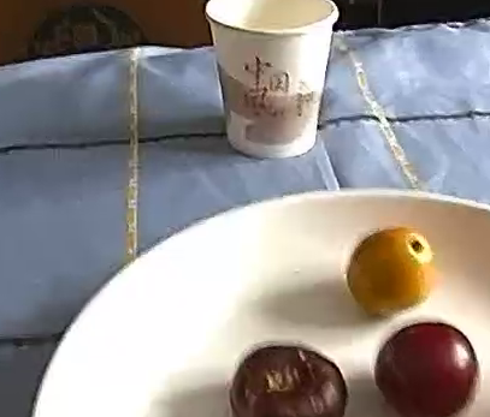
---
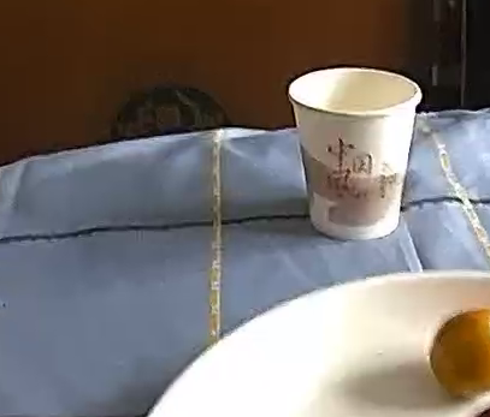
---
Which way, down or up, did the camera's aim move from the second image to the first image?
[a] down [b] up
a
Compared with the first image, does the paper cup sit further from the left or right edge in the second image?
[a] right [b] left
b
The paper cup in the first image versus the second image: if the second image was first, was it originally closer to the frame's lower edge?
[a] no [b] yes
b
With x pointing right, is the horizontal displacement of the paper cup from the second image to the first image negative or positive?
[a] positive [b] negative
b
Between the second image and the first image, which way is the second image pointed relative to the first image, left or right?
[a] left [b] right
a
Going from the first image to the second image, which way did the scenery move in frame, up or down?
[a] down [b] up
a
